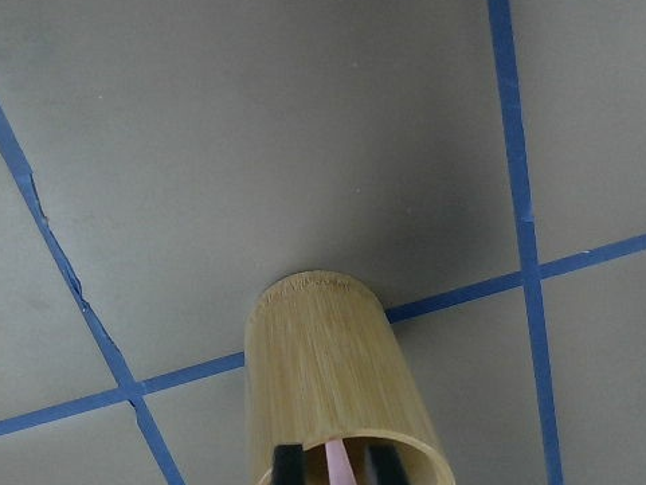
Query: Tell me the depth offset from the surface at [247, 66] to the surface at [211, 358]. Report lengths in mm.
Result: ~65 millimetres
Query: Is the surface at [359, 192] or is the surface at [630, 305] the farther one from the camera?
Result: the surface at [630, 305]
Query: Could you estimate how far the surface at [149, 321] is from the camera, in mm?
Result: ~338 millimetres
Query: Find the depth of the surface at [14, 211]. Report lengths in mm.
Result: ~303 millimetres
